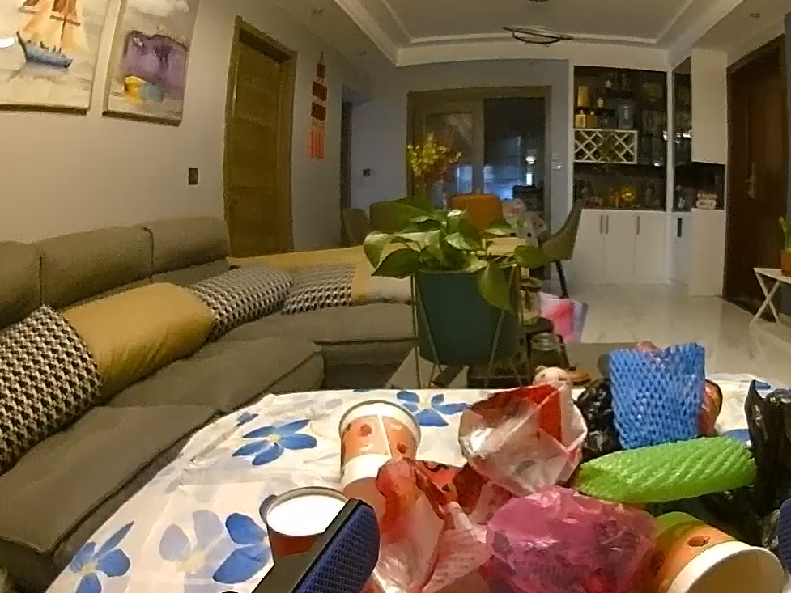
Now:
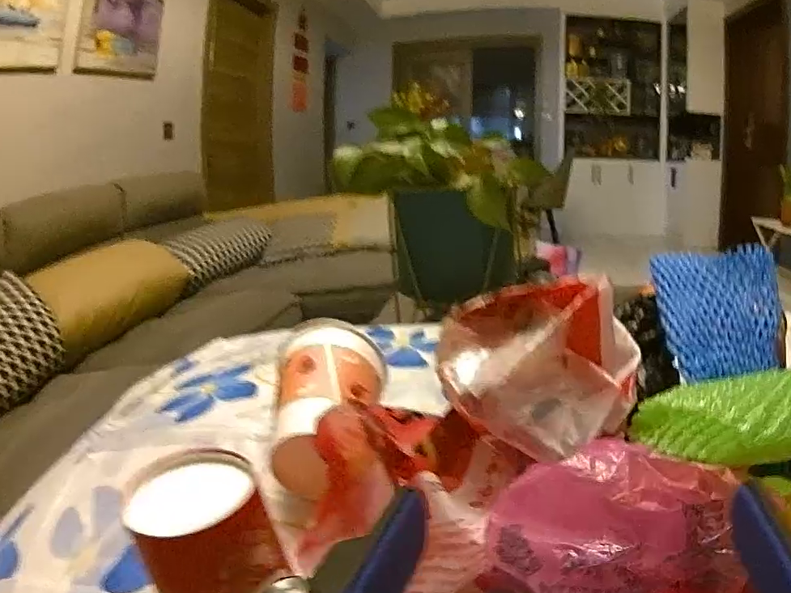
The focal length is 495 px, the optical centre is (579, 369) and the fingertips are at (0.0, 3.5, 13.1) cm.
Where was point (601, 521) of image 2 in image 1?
[545, 530]
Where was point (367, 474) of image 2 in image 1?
[414, 504]
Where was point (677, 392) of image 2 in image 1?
[606, 458]
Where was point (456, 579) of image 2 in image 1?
[468, 564]
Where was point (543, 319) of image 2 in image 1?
[525, 409]
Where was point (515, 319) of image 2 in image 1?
[507, 408]
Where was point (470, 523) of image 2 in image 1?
[477, 531]
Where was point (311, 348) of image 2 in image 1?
[367, 417]
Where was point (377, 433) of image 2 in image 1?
[423, 478]
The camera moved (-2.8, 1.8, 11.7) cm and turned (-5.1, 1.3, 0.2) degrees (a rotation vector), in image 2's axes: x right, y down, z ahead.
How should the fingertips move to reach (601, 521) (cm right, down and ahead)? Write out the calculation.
Same point in image 1: (545, 530)
Lens distortion: too large to triangulate
Depth by eye ≈ 12.9 cm
Right of the camera = (x - centre x) * depth / focal length = (601 - 579) * 12.9 / 495 = 0.6 cm
Down from the camera = (y - centre y) * depth / focal length = (521 - 369) * 12.9 / 495 = 4.0 cm
From the fingertips = (right, down, depth) - fingertips = (0.6, 4.0, 12.9) - (0.0, 3.5, 13.1) = (0.6, 0.5, -0.2) cm
If I closed now, would that point be between the fingertips? yes
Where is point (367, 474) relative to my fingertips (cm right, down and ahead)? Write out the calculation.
Same point in image 1: (414, 504)
Lens distortion: significant, but it mostly cancels in the depth
Without the rotation = (414, 504) rotated by (5.1, -1.3, -0.2) degrees = (405, 459)
Disparity in x = 405 - 367 = 38 px
Pixels from centre = 405 - 579 = -174 px
Depth = (focal length * move right - pixels from centre * move ahead) / disparity = (495 * (-2.8) - (-174) * 11.7) / 38 = (-1386 - (-2035.8)) / 38 = 649.8 / 38 = 17.1 cm
Right of the camera ≈ -8.0 cm
Down from the camera ≈ 3.9 cm
From the fingertips = (right, down, depth) - fingertips = (-8.0, 3.9, 17.1) - (0.0, 3.5, 13.1) = (-8.0, 0.4, 4.0) cm
If I closed now, would that point be between the fingertips? no
